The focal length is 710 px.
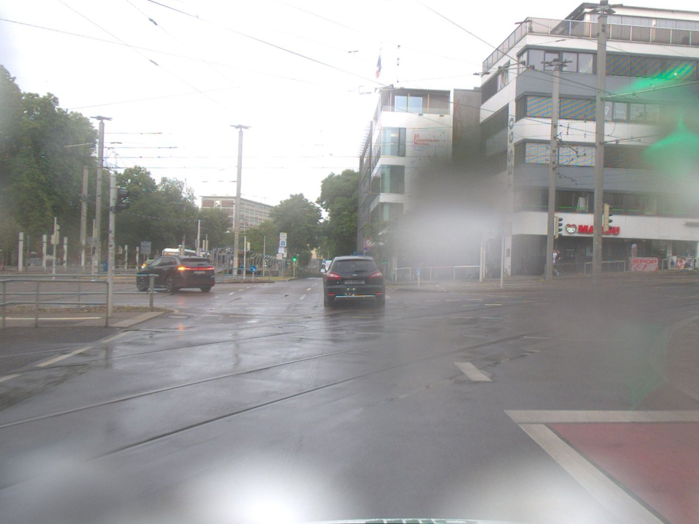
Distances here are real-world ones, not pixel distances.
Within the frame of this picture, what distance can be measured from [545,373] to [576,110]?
42820 mm

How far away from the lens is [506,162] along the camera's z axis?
52.5 meters

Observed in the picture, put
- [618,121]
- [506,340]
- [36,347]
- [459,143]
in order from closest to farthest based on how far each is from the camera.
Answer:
1. [36,347]
2. [506,340]
3. [618,121]
4. [459,143]

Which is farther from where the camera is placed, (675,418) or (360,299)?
(360,299)

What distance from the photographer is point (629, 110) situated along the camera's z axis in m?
48.9

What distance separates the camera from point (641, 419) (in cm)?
683

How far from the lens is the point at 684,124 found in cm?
4914

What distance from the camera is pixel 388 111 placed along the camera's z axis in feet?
199

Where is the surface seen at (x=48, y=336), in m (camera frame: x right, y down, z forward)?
(-5.61, 1.32, 13.50)

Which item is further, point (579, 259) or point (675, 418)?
point (579, 259)

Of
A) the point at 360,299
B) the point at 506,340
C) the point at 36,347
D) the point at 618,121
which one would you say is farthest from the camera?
the point at 618,121

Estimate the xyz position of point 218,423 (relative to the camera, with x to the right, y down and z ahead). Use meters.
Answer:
(-1.21, 1.42, 6.59)

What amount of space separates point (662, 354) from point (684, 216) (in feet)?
141

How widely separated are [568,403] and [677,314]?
1189cm

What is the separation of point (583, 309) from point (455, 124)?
44974 mm

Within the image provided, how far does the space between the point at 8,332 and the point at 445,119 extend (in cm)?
5085

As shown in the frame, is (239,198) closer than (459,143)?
Yes

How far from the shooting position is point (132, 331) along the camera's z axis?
14.1 m

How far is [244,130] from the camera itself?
179 ft

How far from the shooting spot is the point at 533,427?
662cm

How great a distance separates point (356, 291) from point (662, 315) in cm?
798

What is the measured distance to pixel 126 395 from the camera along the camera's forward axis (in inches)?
306

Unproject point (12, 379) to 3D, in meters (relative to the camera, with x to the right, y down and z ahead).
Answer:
(-4.12, 1.38, 8.86)
